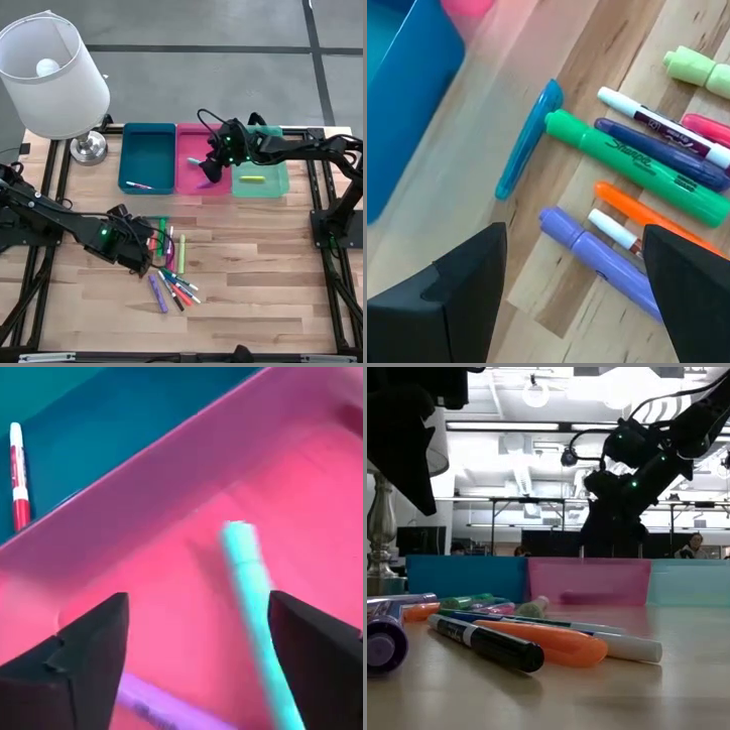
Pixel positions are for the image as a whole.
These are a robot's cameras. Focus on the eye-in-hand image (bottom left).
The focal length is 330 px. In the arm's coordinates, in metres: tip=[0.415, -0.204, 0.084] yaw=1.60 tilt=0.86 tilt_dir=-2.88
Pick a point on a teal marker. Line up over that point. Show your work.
Teal marker: at (255, 612)
Spot straight below the gripper: (232, 648)
Error right in the picture ≈ 0.016 m
Error up in the picture ≈ 0.018 m
Picture right, in the arm's axes = (cos(yaw), sin(yaw)) = (cos(1.60), sin(1.60)) = (-0.029, 1.000)
Picture up, in the arm's axes = (-sin(yaw), cos(yaw)) = (-1.000, -0.029)
Move = error right * picture right + error up * picture up = 0.016 * (-0.029, 1.000) + 0.018 * (-1.000, -0.029) = (-0.018, 0.015) m
New position = tip + move = (0.415, -0.204) + (-0.018, 0.015) = (0.397, -0.189) m
Distance to move = sqrt((-0.018)^2 + 0.015^2) = 0.023 m
Lined up before the move (within 0.02 m)? 0.023 >= 0.02, so no
